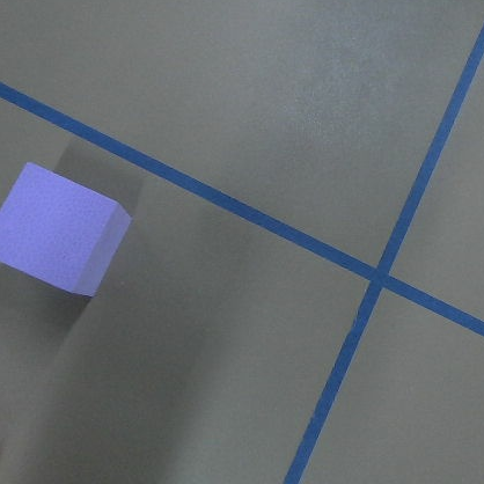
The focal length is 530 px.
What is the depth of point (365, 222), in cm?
40.5
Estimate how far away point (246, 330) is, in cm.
38.0
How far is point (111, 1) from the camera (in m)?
0.41
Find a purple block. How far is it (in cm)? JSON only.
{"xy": [57, 229], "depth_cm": 32.1}
